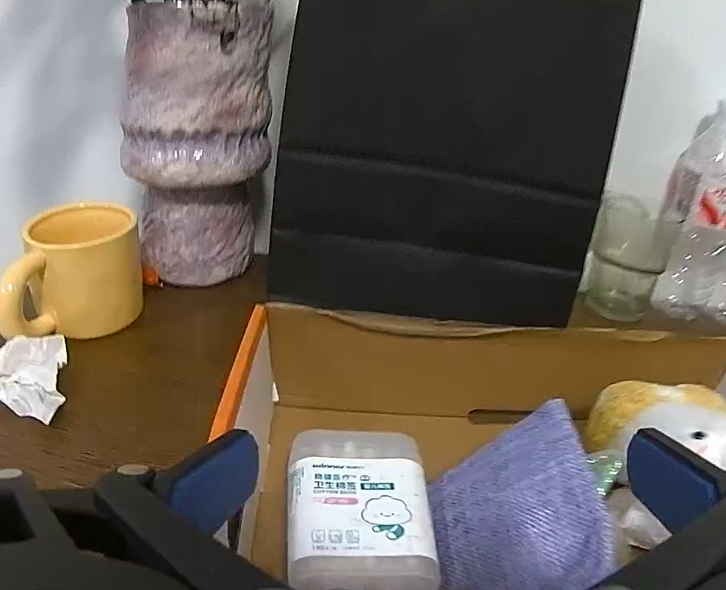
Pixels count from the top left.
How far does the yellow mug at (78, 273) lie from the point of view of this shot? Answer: ~38.8 cm.
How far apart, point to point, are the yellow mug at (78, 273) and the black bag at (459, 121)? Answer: ~30.3 cm.
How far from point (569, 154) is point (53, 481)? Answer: ~41.5 cm.
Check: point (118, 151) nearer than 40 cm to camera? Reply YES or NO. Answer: NO.
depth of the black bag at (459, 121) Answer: ~41.9 cm.
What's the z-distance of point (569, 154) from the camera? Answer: ~41.2 cm.
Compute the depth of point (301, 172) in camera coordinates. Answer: ~44.6 cm.
